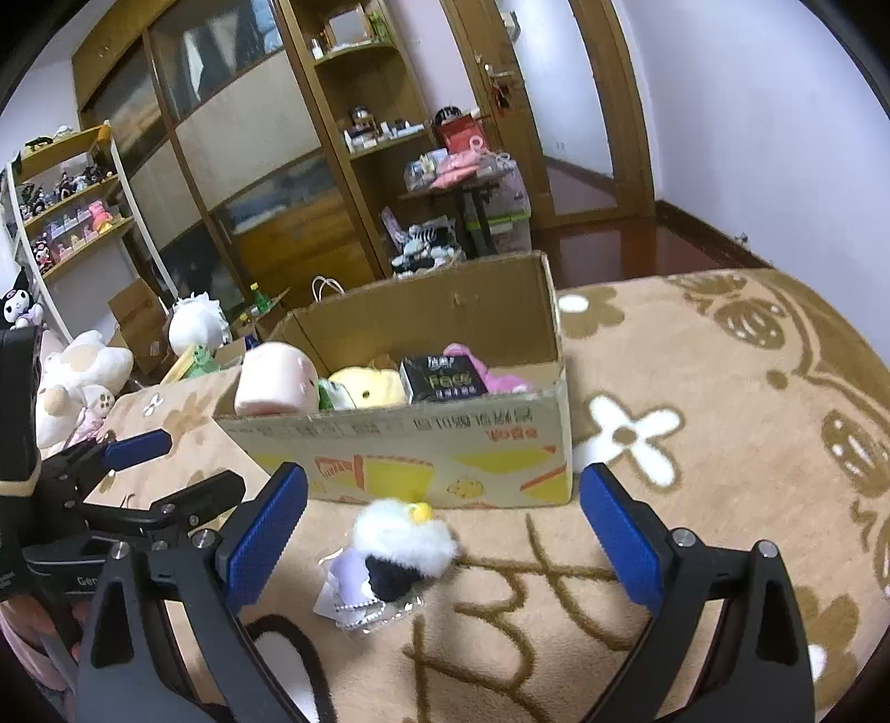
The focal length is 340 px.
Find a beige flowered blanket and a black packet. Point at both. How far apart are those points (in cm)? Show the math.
Beige flowered blanket: pixel (695, 445), depth ≈ 18.6 cm
Black packet: pixel (445, 379), depth ≈ 20.8 cm
Gap in the image plane ≈ 17.8 cm
Depth gap = 20.8 - 18.6 = 2.2 cm
Total distance = √(gap in the image plane² + depth gap²) = √(17.8² + 2.2²) = 17.9 cm
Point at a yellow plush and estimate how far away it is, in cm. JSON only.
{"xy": [370, 387], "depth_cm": 27.4}
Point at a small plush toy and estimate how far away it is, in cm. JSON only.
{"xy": [404, 548], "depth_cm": 16.9}
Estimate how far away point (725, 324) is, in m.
0.256
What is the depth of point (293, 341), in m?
0.310
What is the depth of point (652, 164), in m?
1.428
